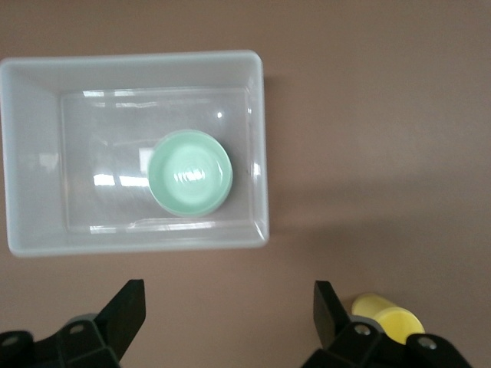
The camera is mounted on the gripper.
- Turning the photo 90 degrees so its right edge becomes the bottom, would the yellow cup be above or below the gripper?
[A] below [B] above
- [A]
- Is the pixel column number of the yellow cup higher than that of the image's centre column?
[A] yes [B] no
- [A]
